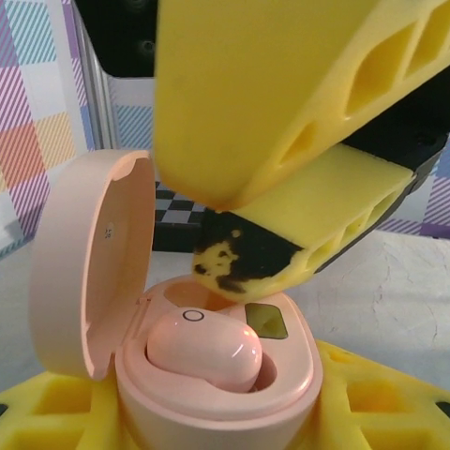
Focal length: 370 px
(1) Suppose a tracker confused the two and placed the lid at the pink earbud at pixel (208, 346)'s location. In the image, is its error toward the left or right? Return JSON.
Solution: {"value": "right"}
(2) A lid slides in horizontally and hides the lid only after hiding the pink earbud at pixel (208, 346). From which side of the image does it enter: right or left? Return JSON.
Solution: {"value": "right"}
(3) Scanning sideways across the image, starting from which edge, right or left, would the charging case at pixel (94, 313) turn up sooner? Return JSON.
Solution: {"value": "left"}
